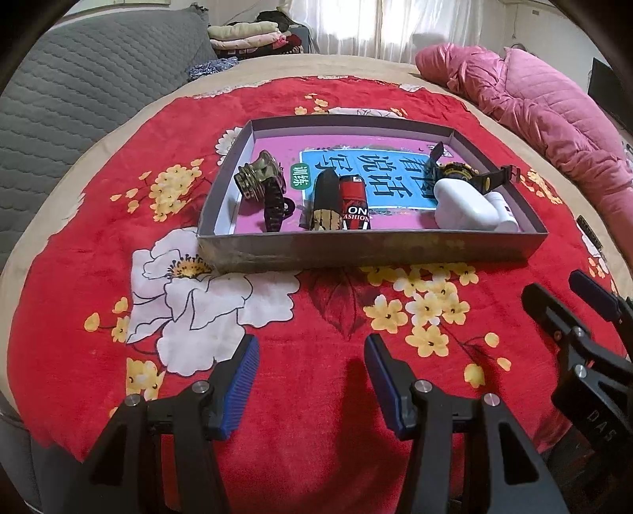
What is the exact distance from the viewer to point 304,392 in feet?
0.404

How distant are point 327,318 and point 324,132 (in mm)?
256

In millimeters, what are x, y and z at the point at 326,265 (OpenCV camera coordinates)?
(9, -8, 170)

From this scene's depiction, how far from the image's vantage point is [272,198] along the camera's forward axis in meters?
0.173

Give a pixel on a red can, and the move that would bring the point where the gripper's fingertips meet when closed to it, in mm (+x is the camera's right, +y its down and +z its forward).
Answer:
(354, 202), offset (33, -94, 55)

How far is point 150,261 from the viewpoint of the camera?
154 millimetres

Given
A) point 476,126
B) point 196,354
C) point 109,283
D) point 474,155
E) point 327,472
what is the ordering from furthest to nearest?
point 476,126
point 474,155
point 109,283
point 196,354
point 327,472

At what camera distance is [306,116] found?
0.271 metres

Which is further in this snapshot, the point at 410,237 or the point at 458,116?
the point at 458,116

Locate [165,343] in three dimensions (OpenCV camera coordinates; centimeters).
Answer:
(-9.4, 4.3, 13.0)

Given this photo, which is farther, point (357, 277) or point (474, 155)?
point (474, 155)

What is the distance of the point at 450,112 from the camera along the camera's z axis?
40.8 centimetres

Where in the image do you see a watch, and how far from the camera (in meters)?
[467, 174], 0.173 meters

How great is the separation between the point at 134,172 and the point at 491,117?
968 mm

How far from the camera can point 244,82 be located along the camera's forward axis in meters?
0.541

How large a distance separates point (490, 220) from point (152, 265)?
0.838 feet

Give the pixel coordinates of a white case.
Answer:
[463, 206]

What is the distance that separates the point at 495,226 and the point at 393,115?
289 mm

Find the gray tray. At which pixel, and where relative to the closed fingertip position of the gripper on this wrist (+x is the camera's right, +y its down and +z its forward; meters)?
[372, 253], offset (0.040, -0.050, 0.030)

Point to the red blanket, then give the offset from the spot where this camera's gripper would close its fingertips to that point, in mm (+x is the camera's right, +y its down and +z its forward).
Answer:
[316,336], offset (2, 2, 17)

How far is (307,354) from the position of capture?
0.453 feet

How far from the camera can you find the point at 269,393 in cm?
12.2
